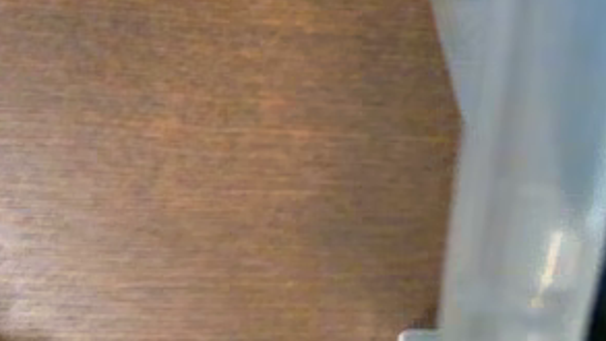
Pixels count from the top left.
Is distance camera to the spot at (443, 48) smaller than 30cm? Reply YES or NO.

YES.

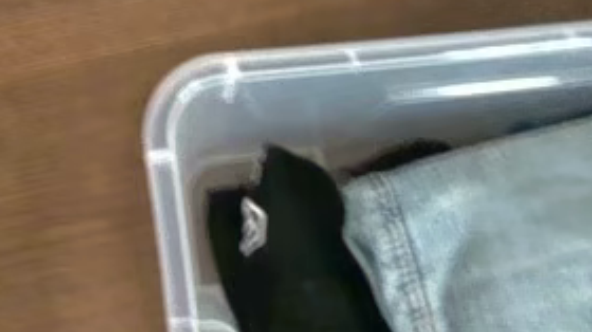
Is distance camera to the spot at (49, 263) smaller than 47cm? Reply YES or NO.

YES.

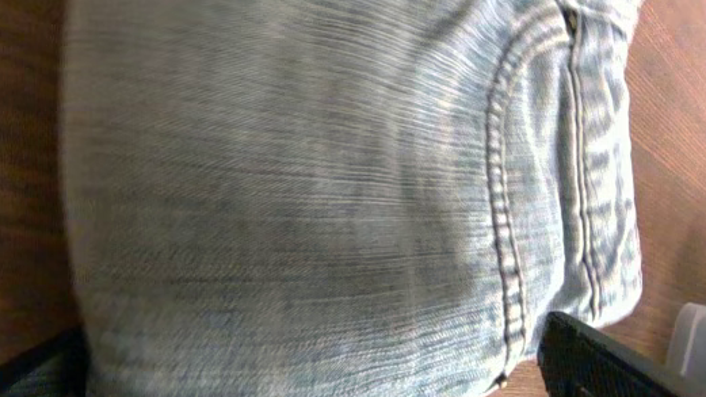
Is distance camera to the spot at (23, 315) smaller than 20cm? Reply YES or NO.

YES.

